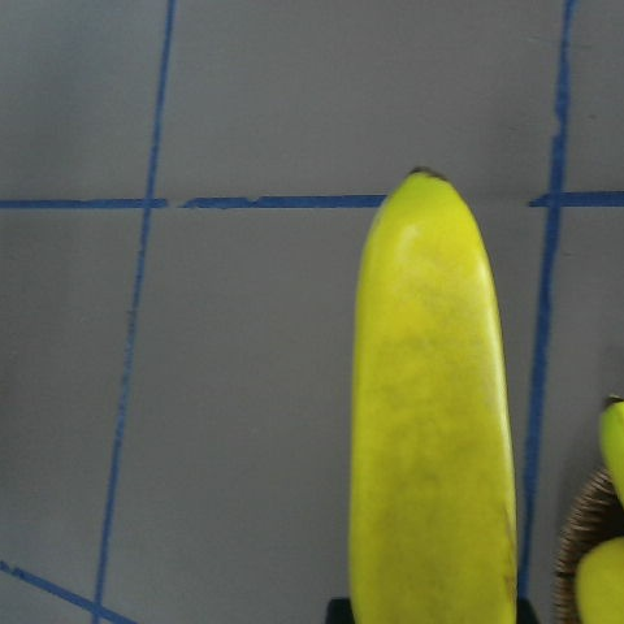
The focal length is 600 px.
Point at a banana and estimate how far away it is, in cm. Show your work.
Position in the image: (432, 481)
Edge pixels: (352, 396), (506, 396)
Span in the image = 506 − 352 = 154 px
Physical span ≈ 3.3 cm
Depth = focal length × physical span ÷ span in the image = 600 × 3.3 ÷ 154 = 12.9 cm
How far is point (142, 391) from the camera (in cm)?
58.0
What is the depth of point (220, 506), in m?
0.525
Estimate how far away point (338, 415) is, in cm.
48.0
